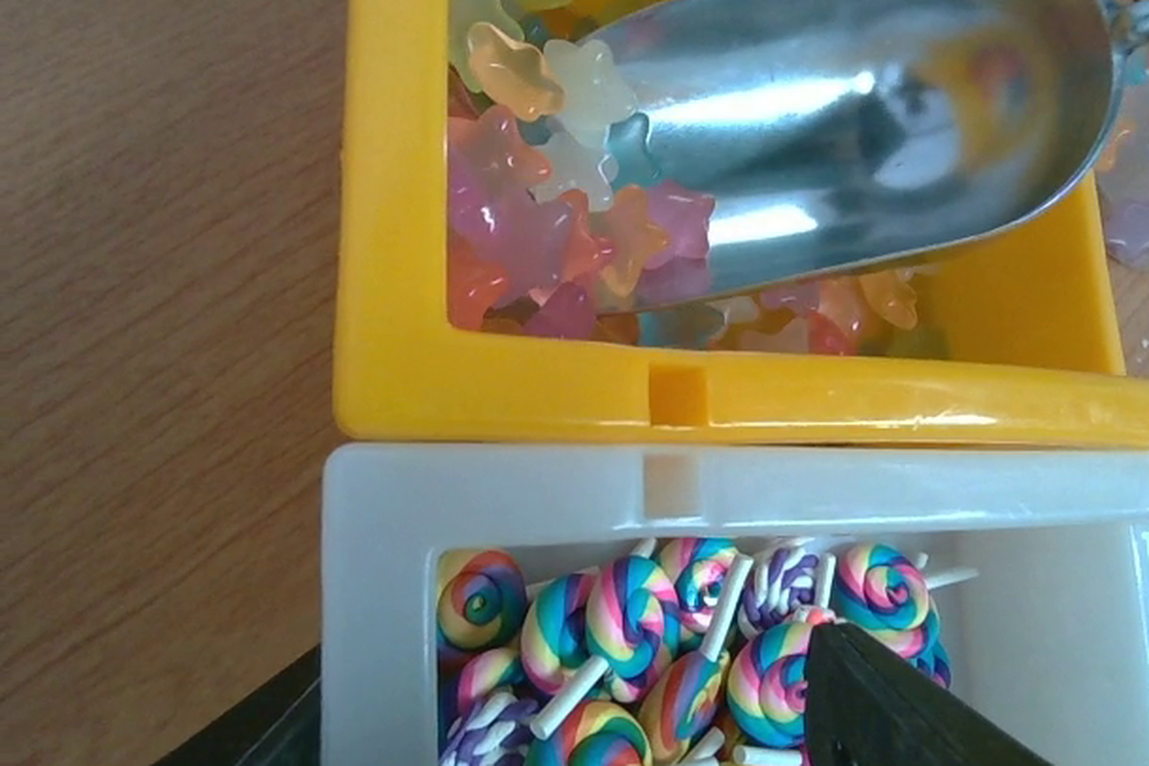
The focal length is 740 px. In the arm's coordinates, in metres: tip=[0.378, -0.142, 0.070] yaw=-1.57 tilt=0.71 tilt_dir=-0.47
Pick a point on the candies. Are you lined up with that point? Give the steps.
Candies: pixel (549, 159)
Going straight down, the gripper lands at: (526, 637)
Error right in the image: about 0.000 m
Error up in the image: about 0.086 m
Image right, in the arm's axes = (cos(yaw), sin(yaw)) = (cos(-1.57), sin(-1.57)) = (0.001, -1.000)
Image up, in the arm's axes = (-sin(yaw), cos(yaw)) = (1.000, 0.001)
Move = error right * image right + error up * image up = 0.000 * (0.001, -1.000) + 0.086 * (1.000, 0.001) = (0.086, 0.000) m
Target = tip + move = (0.378, -0.142) + (0.086, 0.000) = (0.464, -0.142) m
Length of the move = sqrt(0.086^2 + 0.000^2) = 0.086 m
Lined up (within 0.02 m)? 0.086 >= 0.02, so no
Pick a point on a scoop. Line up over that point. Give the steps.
Scoop: pixel (868, 119)
Going straight down, the gripper lands at: (526, 637)
Error right in the image: about 0.056 m
Error up in the image: about 0.094 m
Image right, in the arm's axes = (cos(yaw), sin(yaw)) = (cos(-1.57), sin(-1.57)) = (0.001, -1.000)
Image up, in the arm's axes = (-sin(yaw), cos(yaw)) = (1.000, 0.001)
Move = error right * image right + error up * image up = 0.056 * (0.001, -1.000) + 0.094 * (1.000, 0.001) = (0.094, -0.056) m
Target = tip + move = (0.378, -0.142) + (0.094, -0.056) = (0.472, -0.198) m
Length of the move = sqrt(0.094^2 + (-0.056)^2) = 0.109 m
Lined up before moving (within 0.02 m)? 0.109 >= 0.02, so no
